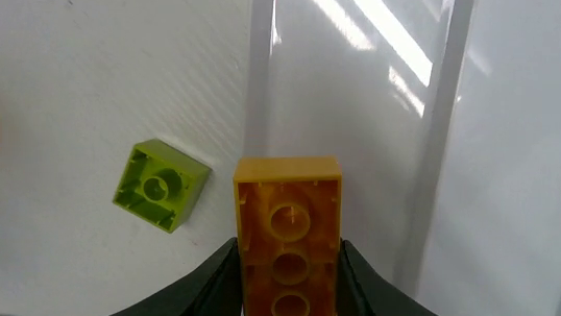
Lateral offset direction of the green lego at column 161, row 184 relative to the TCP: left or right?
left
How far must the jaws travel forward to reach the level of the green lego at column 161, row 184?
roughly 4.7 centimeters
